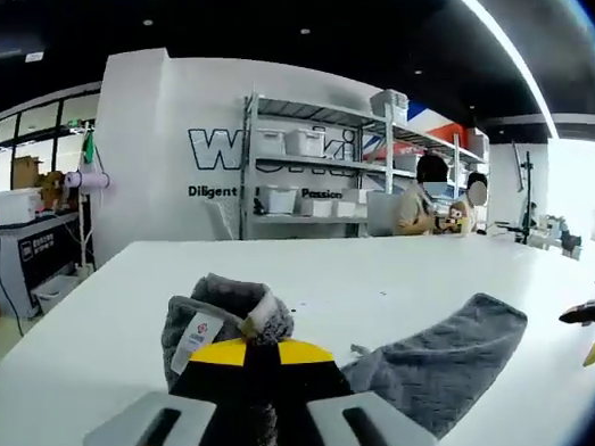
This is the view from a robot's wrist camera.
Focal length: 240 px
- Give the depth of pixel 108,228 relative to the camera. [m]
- 1.903 metres, roughly.
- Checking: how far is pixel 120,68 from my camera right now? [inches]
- I'd say 65.4 inches.
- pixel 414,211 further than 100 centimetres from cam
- yes
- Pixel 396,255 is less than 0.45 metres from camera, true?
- no
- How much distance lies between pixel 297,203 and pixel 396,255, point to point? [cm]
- The distance is about 206.4 centimetres.
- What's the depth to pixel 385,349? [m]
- 0.284 metres from the camera.
